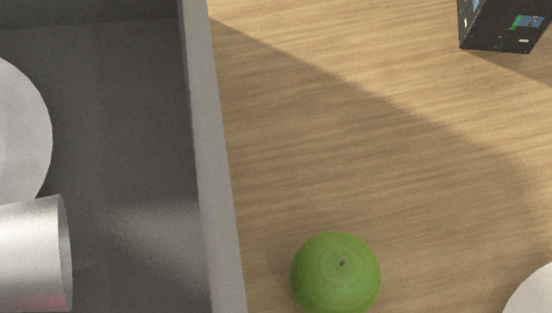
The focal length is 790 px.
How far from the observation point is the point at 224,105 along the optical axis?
600 millimetres

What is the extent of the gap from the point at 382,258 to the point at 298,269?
0.081m

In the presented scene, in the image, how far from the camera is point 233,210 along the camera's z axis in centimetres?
38.4

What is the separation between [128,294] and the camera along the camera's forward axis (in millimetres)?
531

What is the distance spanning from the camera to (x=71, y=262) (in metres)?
0.524

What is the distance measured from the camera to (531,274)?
55.0cm

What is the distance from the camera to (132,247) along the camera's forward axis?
54.5 centimetres

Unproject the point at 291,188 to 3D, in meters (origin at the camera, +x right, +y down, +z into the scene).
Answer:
(0.012, 0.023, 0.577)

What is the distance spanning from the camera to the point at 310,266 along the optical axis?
19.71 inches

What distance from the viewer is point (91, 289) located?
1.738 ft

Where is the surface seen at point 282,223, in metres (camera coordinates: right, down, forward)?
(0.004, 0.048, 0.565)

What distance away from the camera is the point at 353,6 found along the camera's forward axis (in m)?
0.648

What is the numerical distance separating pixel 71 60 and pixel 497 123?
13.02 inches

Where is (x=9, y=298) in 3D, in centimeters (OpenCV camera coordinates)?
(-15.7, 8.4, 46.0)
